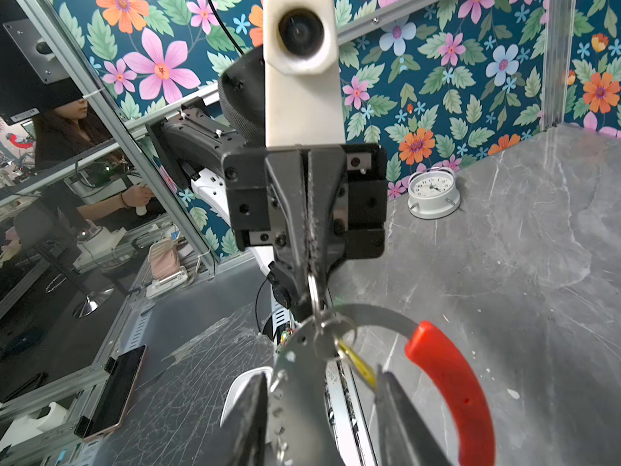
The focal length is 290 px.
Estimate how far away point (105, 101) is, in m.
0.597
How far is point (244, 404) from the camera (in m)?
0.079
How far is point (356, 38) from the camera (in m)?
0.657
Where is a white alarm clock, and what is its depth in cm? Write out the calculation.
Pixel: (432, 187)
Endpoints: (427, 170), (438, 218)
Size in pixels = √((438 − 427)² + (218 − 170)²) = 49 px
Physical size ≈ 12.0 cm
Depth = focal length × physical size ÷ size in pixels = 290 × 12.0 ÷ 49 = 71.0 cm
